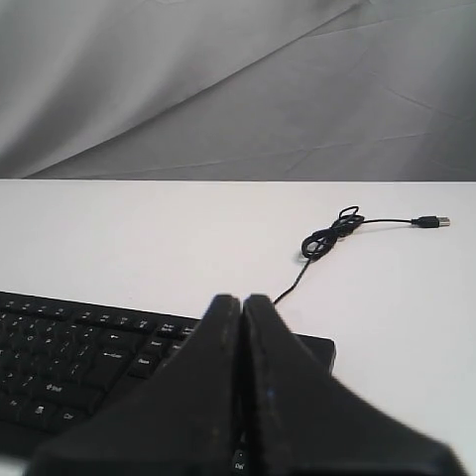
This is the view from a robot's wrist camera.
fingertip distance (the keyboard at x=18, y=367) = 0.317 m
